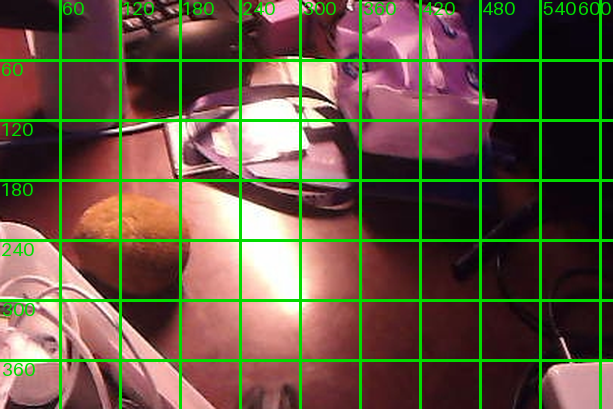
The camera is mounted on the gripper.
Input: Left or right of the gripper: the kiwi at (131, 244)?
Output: The kiwi at (131, 244)? left.
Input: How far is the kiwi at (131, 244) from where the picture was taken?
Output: The depth is 417 mm.
